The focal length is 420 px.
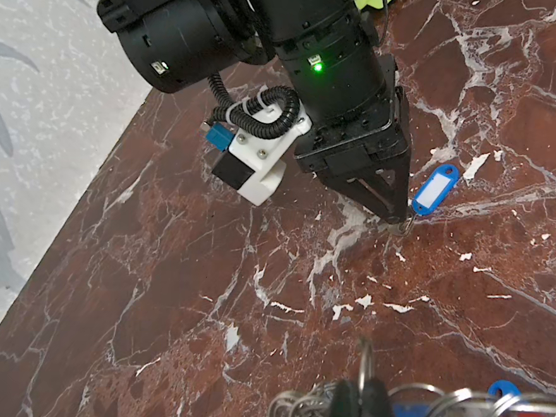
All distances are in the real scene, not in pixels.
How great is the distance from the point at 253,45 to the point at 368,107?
7.6 centimetres

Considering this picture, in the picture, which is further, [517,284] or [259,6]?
[517,284]

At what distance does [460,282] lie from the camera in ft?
0.942

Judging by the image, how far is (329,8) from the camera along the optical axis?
0.221 metres

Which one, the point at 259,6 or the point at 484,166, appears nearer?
the point at 259,6

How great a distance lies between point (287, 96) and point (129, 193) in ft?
1.249

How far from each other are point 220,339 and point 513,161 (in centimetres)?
27.9

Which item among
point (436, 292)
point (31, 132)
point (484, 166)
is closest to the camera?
point (436, 292)

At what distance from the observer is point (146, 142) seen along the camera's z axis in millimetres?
653

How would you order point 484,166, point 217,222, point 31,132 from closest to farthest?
point 484,166 < point 217,222 < point 31,132

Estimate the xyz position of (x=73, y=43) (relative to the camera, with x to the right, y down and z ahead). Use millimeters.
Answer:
(-298, -235, 692)

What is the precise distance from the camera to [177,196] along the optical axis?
53.9cm

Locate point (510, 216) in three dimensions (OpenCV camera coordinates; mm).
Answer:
(169, 6, 285)

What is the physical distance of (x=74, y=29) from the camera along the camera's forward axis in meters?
0.690

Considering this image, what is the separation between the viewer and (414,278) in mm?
309

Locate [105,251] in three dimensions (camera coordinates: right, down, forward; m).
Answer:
(-0.197, 0.044, 0.564)

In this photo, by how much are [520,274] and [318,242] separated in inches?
6.67

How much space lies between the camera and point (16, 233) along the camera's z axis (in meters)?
0.657

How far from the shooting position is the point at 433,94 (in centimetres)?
38.2

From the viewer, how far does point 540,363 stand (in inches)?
9.33

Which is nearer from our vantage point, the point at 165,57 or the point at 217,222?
the point at 165,57

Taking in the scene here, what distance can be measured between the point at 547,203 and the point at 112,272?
0.457 m

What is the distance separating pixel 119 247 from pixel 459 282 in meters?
0.405
